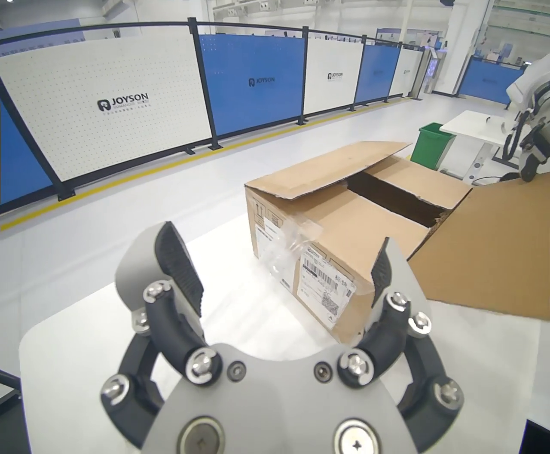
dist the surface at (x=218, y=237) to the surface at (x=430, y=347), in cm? 43
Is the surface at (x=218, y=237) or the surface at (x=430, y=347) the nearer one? surface at (x=430, y=347)
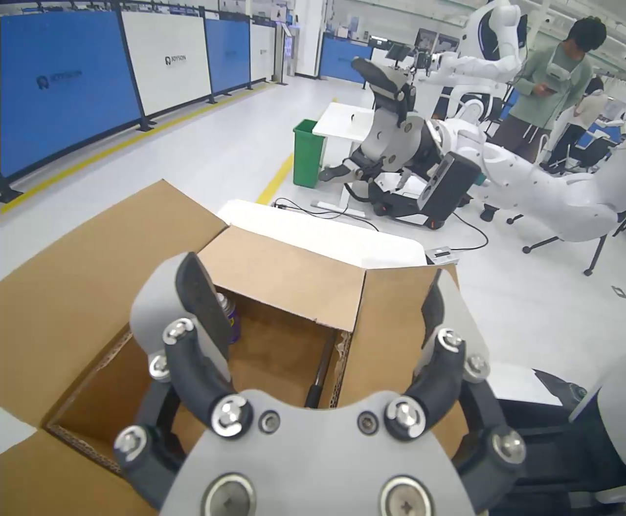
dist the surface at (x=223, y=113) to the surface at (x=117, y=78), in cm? 143
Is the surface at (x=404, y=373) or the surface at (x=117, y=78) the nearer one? surface at (x=404, y=373)
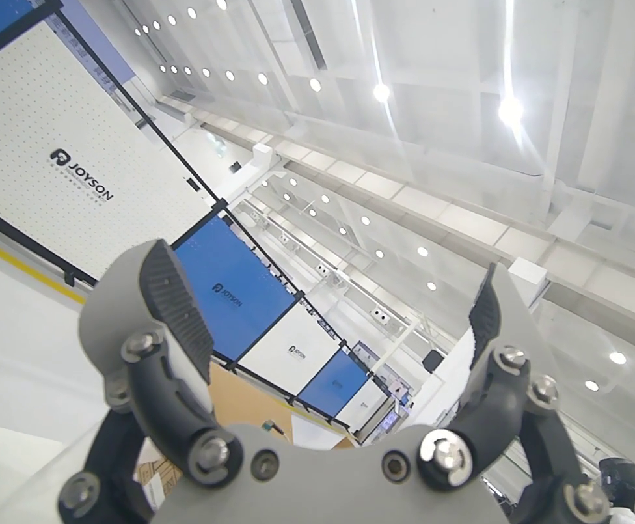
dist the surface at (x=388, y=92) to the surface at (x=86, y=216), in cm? 949
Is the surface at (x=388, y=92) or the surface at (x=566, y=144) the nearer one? surface at (x=566, y=144)
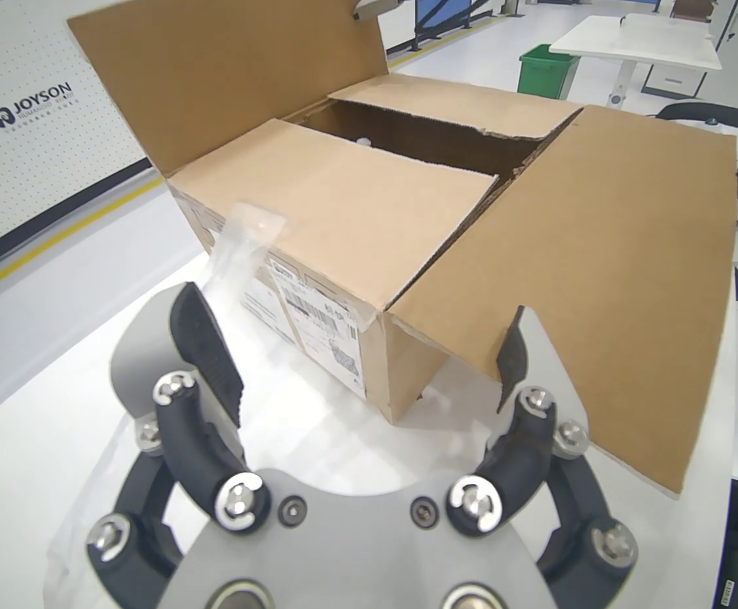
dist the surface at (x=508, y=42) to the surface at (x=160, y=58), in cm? 475
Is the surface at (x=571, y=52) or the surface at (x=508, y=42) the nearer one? surface at (x=571, y=52)
